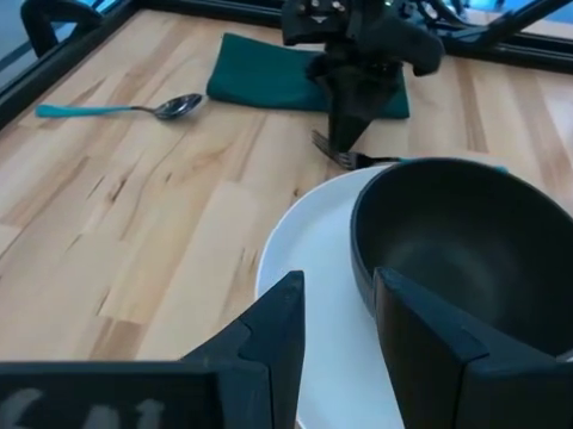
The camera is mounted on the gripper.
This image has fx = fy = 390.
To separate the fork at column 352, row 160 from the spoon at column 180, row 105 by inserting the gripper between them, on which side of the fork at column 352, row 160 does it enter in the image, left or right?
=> Left.
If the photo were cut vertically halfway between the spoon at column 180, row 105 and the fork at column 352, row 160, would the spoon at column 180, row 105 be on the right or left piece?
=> Left.
